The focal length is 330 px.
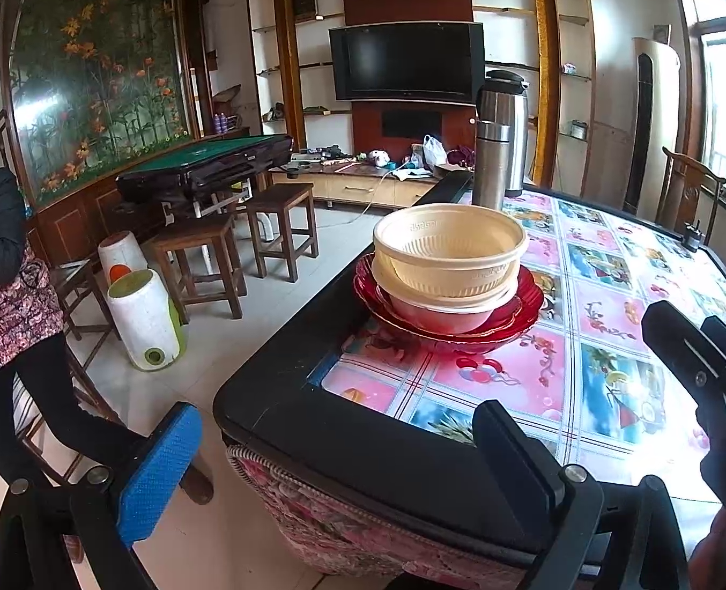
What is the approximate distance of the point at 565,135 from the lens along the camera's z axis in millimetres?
1931

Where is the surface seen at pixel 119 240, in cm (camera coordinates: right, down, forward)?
(-147.7, -35.7, 160.2)

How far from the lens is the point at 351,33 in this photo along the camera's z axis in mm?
2098

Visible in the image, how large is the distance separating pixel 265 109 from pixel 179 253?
2075 mm

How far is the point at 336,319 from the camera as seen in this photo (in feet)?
1.069

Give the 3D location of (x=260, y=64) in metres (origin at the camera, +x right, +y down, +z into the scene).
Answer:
(-0.932, -2.256, 2.523)

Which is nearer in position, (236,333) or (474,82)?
(236,333)

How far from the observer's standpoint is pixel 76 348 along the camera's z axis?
4.288 ft

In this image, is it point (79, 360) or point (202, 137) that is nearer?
point (79, 360)

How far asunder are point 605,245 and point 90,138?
316.7cm

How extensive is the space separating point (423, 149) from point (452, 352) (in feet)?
8.334

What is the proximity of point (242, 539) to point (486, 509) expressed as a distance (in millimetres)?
863

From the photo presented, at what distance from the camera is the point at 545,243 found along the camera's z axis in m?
0.475

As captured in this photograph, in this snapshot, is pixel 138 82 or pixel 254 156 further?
pixel 138 82

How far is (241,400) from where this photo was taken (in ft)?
0.815

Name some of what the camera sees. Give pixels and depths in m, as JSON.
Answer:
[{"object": "black-rimmed table", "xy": [288, 385], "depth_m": 0.261}, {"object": "pink bowl", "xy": [433, 318], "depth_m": 0.277}, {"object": "red scalloped plate", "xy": [524, 313], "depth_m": 0.287}]

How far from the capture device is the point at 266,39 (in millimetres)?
2376

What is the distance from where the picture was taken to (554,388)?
24.3 cm
